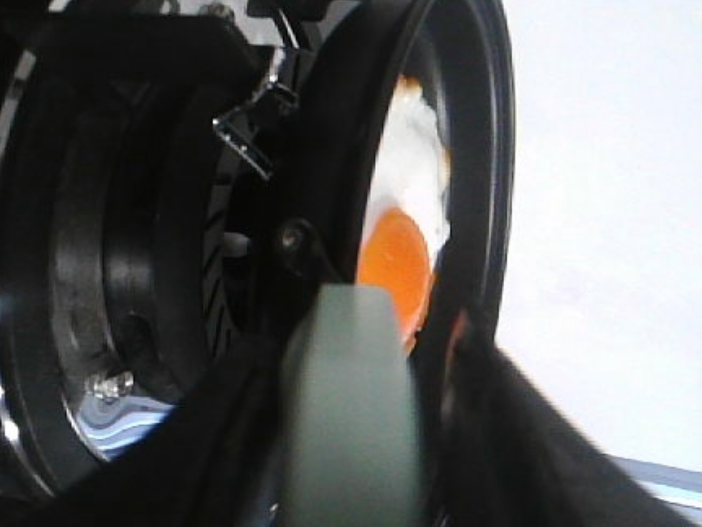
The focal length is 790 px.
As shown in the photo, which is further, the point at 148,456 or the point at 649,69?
the point at 649,69

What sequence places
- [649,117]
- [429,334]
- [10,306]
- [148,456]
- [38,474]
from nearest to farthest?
1. [148,456]
2. [10,306]
3. [38,474]
4. [429,334]
5. [649,117]

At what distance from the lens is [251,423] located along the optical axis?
3.85 inches

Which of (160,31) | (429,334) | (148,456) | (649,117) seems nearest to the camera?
(148,456)

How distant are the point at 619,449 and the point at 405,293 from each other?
1.012 metres

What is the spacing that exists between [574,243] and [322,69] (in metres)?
0.568

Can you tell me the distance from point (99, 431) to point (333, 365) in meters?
0.130

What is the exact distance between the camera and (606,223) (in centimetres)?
66.2

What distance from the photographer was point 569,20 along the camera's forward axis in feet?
1.580

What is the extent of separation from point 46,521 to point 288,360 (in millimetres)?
43

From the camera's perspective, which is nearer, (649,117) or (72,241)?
(72,241)

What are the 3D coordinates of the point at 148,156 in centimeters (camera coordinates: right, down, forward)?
(-4.9, -2.6, 19.4)

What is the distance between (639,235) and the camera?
0.663m

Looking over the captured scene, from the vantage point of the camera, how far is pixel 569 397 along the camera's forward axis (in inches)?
39.91

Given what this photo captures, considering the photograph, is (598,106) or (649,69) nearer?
(649,69)

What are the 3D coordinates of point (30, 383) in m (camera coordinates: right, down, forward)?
(-0.071, 0.026, 0.183)

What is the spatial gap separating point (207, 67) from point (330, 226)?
0.037m

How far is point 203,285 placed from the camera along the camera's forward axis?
19.5cm

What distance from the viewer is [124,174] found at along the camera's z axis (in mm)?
194

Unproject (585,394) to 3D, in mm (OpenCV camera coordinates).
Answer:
(291, 161, 989)

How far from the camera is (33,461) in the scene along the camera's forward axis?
19.2cm

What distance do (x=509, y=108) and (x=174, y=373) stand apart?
0.467 ft

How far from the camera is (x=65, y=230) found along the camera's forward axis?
0.605 feet
